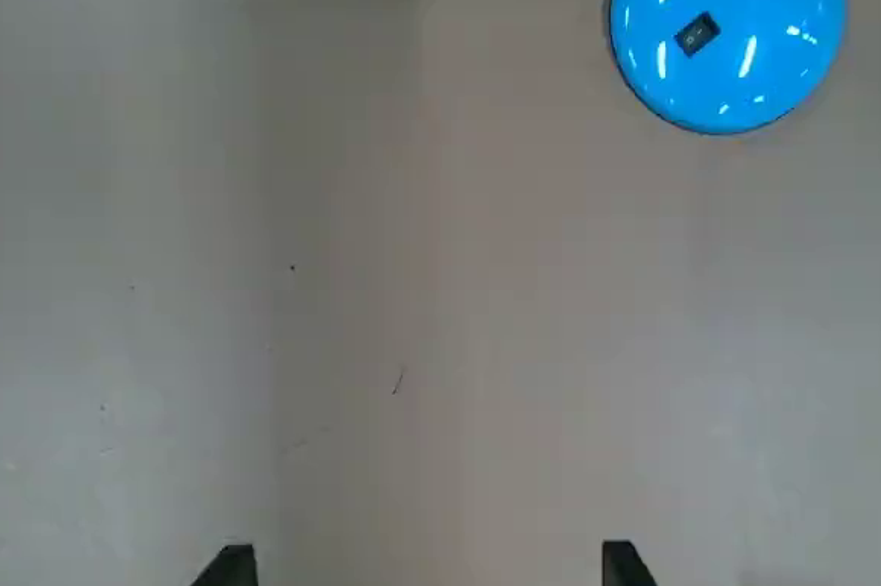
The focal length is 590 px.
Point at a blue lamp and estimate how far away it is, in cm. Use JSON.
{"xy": [719, 53], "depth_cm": 33.5}
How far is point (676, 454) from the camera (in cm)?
38.1
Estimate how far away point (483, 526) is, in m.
0.39
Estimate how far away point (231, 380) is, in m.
0.38
